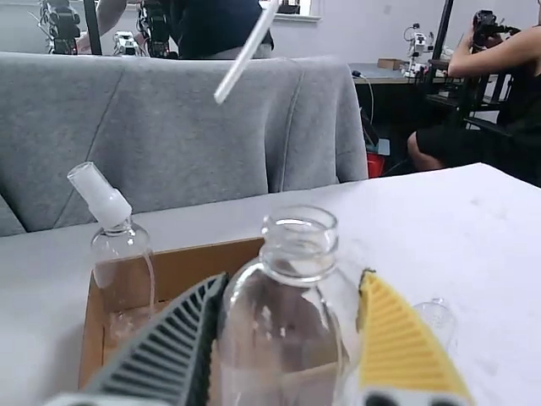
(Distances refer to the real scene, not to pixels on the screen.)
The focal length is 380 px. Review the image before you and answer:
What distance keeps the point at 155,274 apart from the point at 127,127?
0.651 ft

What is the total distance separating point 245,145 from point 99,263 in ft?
0.902

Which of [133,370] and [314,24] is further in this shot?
[314,24]

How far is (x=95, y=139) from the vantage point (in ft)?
1.451

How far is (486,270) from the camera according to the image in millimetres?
405

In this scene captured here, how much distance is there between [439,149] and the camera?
5.166 ft

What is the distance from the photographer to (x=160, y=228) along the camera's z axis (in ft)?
1.519

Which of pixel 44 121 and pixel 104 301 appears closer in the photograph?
pixel 104 301

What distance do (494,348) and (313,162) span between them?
0.334m

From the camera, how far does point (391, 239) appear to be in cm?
45.1

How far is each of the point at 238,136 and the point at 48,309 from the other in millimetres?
288

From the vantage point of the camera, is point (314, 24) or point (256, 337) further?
point (314, 24)

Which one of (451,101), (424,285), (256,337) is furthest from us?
(451,101)

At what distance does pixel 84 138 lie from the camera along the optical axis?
1.436 feet

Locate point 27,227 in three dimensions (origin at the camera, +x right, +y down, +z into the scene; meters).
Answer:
(-0.296, 0.029, 0.465)

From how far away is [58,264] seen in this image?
1.317 feet

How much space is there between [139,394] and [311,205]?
46.1 centimetres

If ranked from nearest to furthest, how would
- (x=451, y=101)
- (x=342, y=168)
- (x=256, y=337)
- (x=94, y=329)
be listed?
(x=256, y=337) < (x=94, y=329) < (x=342, y=168) < (x=451, y=101)

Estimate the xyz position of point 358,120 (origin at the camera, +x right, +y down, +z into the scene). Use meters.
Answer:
(0.132, -0.126, 0.577)

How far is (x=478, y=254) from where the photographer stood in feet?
1.415

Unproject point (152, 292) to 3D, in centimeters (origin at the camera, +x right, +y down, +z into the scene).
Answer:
(-10.0, 7.4, 32.2)

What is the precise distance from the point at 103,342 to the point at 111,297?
34 mm

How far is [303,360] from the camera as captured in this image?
0.345 ft
